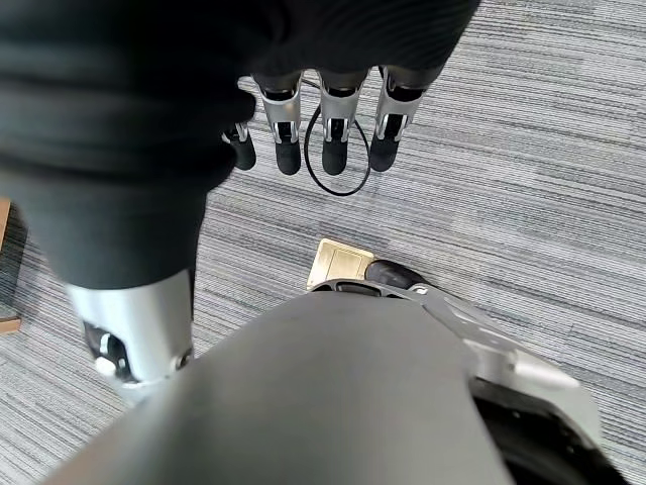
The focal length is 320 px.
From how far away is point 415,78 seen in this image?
9.4cm

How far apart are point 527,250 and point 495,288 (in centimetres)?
8.1

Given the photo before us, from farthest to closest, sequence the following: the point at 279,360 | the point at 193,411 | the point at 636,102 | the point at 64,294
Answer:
the point at 64,294, the point at 636,102, the point at 279,360, the point at 193,411

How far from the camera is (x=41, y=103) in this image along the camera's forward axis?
0.042m

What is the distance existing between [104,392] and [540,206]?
96.8 centimetres

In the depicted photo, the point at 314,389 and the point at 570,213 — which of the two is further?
the point at 570,213

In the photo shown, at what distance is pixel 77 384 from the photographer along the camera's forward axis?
766 mm

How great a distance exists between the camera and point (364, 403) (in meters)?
0.078

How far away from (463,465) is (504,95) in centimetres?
64.2

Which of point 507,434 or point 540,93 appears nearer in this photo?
point 507,434

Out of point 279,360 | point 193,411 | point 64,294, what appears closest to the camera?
point 193,411

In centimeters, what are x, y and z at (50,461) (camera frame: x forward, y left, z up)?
(78.6, 64.2, -51.1)

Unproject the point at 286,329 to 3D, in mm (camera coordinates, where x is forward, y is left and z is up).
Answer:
(106, 7, -24)

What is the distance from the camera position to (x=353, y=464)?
2.42 inches

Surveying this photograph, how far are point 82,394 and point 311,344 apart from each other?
0.905 meters

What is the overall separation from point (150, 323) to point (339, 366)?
52mm

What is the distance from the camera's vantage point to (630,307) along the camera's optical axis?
1.634 ft

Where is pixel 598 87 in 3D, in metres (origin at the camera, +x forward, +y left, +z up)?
(0.507, -0.470, 0.274)

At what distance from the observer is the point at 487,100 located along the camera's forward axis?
0.544m

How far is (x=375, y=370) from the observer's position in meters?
0.093

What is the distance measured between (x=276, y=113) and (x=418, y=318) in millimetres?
107

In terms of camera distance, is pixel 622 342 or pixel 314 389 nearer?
pixel 314 389

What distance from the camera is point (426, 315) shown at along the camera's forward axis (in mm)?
148
